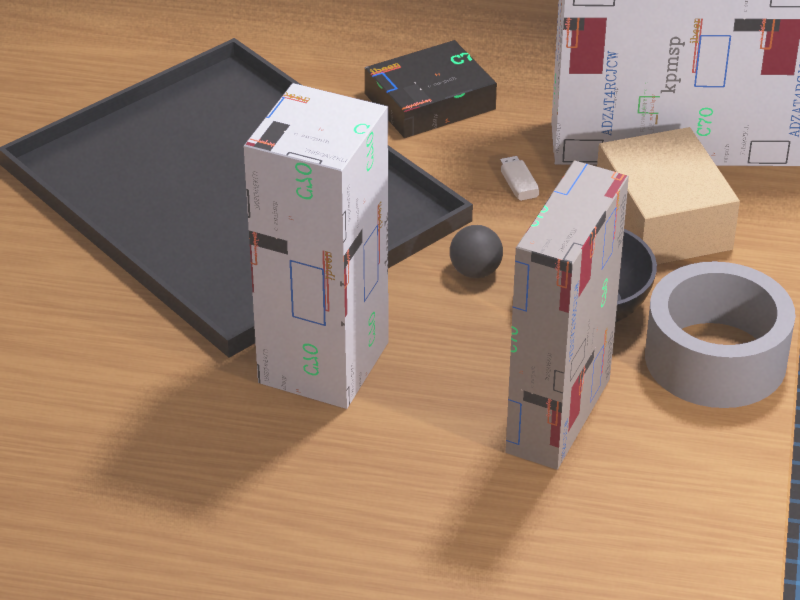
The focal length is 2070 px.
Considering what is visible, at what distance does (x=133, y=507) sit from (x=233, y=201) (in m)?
0.323

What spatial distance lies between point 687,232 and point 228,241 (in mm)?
345

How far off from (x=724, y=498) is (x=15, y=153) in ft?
2.086

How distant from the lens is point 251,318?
1.505 metres

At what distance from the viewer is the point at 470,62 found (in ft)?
5.592

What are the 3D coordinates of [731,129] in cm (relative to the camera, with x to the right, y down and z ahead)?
(25.9, -13.3, 162.2)

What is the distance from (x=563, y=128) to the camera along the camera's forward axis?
1623 mm

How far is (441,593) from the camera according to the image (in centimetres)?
131.3

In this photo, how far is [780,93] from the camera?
62.94 inches

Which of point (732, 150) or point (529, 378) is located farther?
point (732, 150)

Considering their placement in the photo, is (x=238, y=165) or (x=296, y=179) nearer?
(x=296, y=179)

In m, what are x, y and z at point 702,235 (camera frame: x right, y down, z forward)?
(0.226, -0.048, 1.548)

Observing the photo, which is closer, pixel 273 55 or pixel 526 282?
pixel 526 282

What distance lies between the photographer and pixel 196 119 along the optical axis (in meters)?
1.687

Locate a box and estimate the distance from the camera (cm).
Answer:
(673,194), 154.1 cm

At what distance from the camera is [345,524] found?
1357mm

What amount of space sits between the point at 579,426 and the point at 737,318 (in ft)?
0.533

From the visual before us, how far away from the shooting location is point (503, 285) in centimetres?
153.7
